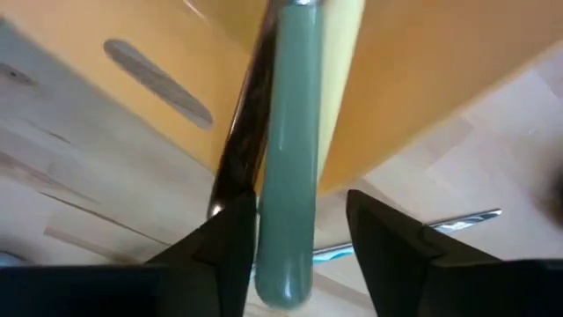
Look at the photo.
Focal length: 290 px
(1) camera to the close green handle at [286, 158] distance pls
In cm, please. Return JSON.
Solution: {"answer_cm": 8.7}
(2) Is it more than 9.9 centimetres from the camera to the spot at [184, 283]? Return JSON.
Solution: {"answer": false}
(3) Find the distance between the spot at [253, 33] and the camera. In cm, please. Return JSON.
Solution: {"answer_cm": 15.1}
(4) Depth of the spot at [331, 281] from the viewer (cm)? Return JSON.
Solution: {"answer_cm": 27.3}
